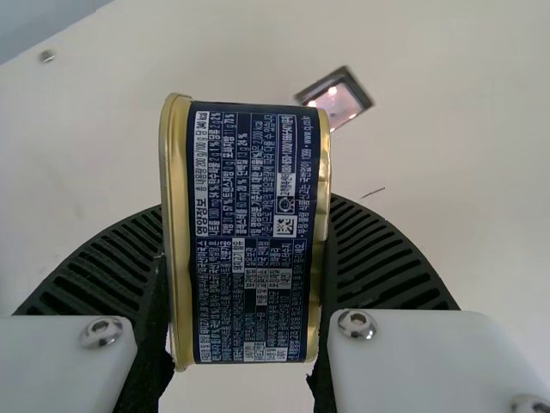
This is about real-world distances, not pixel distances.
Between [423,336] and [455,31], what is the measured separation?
0.379 metres

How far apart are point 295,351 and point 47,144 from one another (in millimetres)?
342

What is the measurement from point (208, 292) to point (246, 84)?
0.918ft

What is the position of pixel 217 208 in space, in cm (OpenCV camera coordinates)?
(-1.6, 0.2, 9.6)

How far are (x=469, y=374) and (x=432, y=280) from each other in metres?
0.030

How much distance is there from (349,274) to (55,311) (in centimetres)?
7.3

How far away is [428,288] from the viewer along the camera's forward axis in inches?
3.28

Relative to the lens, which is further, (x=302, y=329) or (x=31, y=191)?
(x=31, y=191)

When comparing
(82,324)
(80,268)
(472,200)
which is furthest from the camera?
(472,200)

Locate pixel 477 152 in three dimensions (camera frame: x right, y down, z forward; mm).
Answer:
(197, -47, 324)

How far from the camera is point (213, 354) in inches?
4.21

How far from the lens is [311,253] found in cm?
10.1

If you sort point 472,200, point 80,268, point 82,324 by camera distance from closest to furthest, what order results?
point 82,324 → point 80,268 → point 472,200

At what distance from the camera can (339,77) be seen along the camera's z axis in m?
0.340

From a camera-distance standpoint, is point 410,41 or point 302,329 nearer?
point 302,329

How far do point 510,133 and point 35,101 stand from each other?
1.575ft

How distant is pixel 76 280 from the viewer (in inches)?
3.33

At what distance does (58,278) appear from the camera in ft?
0.280

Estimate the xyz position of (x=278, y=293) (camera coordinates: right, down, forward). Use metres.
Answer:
(0.001, 0.029, 0.104)

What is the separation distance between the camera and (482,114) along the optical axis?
0.330 m

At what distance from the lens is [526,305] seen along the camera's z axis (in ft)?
0.990

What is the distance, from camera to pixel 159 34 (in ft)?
1.155

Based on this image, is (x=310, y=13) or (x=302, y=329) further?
(x=310, y=13)
